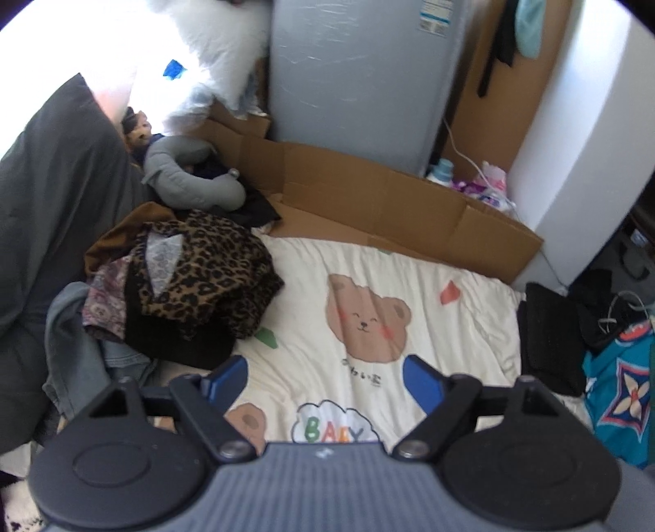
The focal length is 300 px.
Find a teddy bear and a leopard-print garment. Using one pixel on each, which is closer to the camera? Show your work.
Teddy bear: at (369, 324), depth ≈ 68.2 cm
Leopard-print garment: at (224, 276), depth ≈ 50.3 cm
Depths: 50.3 < 68.2
Closer to the camera: leopard-print garment
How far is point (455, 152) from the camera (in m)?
0.832
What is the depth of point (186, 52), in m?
0.549
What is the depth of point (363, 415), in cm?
55.0
